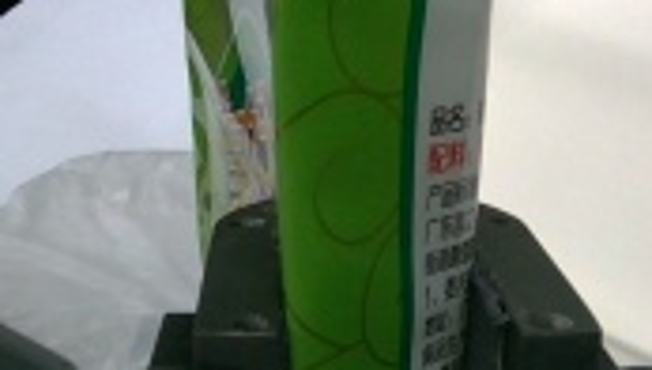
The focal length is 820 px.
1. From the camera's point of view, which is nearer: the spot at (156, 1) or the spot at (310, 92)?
spot at (310, 92)
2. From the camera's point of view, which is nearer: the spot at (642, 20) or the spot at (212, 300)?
spot at (212, 300)
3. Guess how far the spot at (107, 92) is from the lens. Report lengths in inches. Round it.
18
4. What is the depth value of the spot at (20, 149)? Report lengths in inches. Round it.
17
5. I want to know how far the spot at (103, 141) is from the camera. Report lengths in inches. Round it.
17
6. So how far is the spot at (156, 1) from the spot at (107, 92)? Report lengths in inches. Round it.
3
